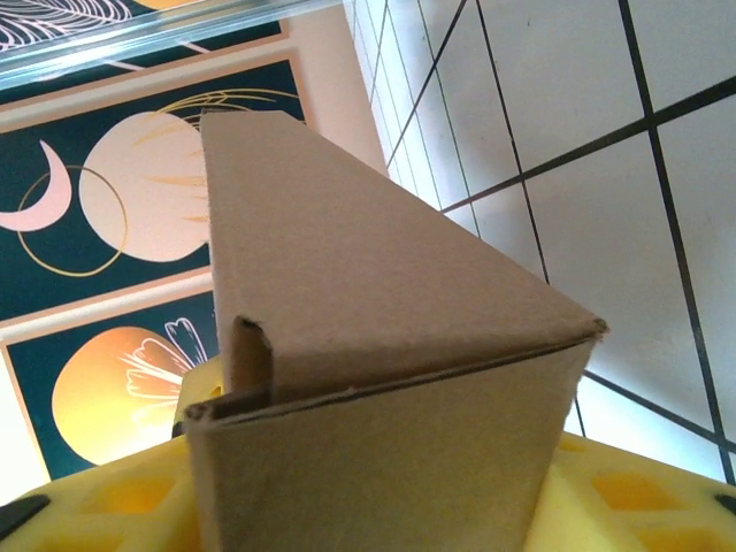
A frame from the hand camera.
- In the gripper's frame of reference, is the paper box at column 380, row 368 up or down from the jaws' axis, and how much, in m? Answer in a sentence.
- According to the wrist camera, the paper box at column 380, row 368 sits relative to the claw's center line at 0.040 metres up.
